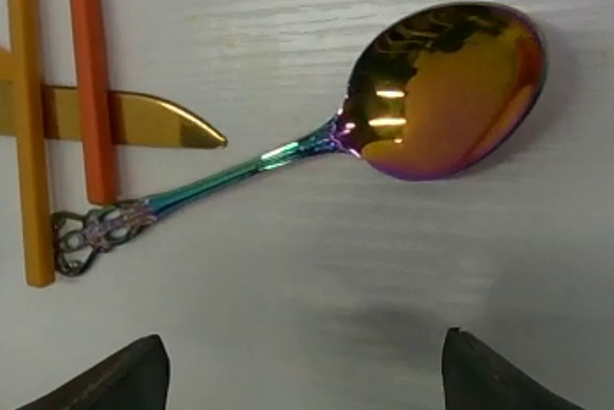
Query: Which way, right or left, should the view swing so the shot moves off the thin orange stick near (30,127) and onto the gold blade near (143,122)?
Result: Right.
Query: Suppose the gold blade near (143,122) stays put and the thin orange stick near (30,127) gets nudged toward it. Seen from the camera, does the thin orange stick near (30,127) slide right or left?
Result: Right.
